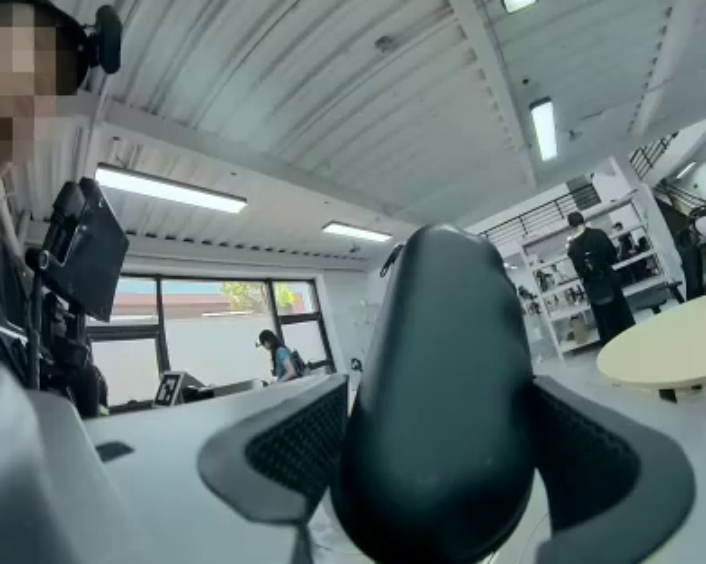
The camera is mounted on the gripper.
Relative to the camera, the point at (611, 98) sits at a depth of 1.68 metres.
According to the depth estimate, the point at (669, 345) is 0.63 metres from the camera.
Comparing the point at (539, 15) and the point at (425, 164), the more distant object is the point at (425, 164).
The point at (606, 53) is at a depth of 1.16 metres.
